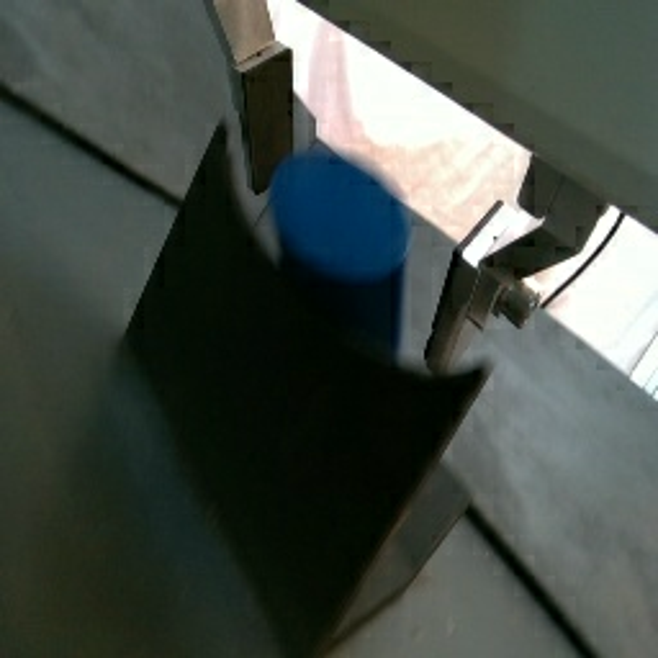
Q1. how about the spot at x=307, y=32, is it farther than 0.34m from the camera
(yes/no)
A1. Yes

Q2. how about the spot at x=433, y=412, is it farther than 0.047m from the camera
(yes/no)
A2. Yes

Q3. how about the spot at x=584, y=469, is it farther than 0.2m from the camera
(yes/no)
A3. Yes

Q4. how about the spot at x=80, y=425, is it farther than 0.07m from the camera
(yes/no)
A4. Yes

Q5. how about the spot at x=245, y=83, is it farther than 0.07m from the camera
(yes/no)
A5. Yes

